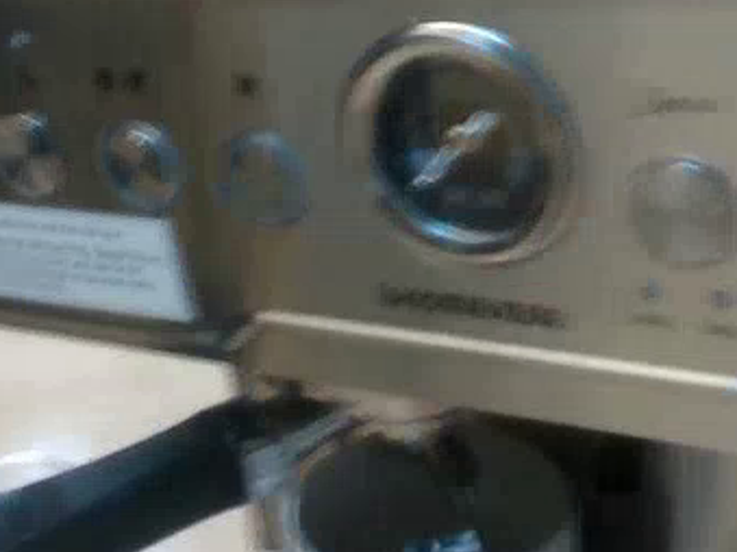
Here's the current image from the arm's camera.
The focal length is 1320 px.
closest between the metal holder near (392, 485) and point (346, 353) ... Point (346, 353)
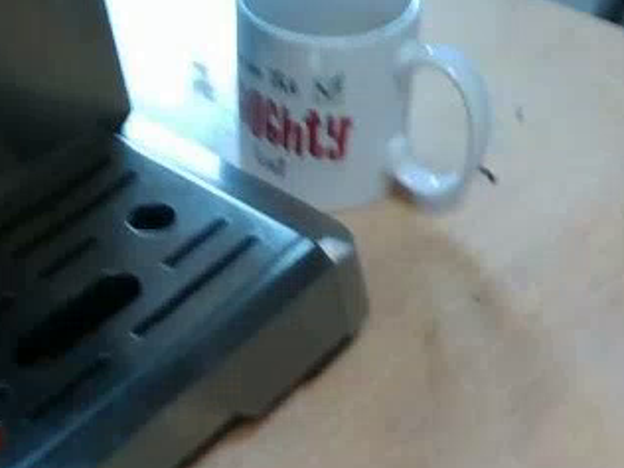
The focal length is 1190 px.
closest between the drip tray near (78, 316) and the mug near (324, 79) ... The drip tray
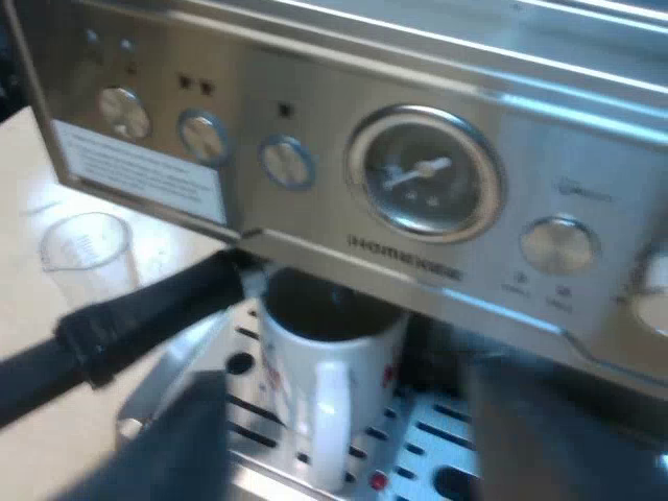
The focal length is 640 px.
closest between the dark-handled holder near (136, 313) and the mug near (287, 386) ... The dark-handled holder
